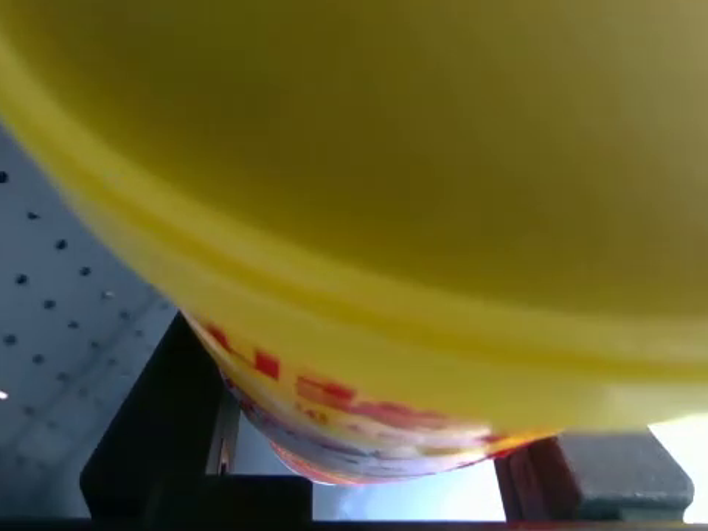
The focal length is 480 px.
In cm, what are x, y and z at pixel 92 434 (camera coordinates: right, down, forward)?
(-18.0, 11.6, 31.6)

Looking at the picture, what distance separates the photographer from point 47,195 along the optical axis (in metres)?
0.213

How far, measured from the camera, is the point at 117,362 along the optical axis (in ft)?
1.009

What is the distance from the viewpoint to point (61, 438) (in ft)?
0.964

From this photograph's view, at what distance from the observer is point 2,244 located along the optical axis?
204 millimetres

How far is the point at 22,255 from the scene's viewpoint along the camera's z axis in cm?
21.5

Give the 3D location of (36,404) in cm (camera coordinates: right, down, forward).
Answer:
(-18.4, 8.1, 26.3)

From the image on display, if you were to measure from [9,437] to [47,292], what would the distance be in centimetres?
9.4

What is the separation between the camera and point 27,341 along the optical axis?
0.782ft

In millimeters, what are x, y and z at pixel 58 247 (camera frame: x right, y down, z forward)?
(-150, -9, 233)

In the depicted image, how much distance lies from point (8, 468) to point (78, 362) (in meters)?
0.073

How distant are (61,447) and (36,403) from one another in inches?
2.09

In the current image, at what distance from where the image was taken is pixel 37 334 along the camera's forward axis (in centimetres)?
24.2

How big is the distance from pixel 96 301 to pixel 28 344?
4.1 cm

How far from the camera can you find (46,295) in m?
0.237

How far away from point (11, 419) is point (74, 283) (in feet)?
0.283

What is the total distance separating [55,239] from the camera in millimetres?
227
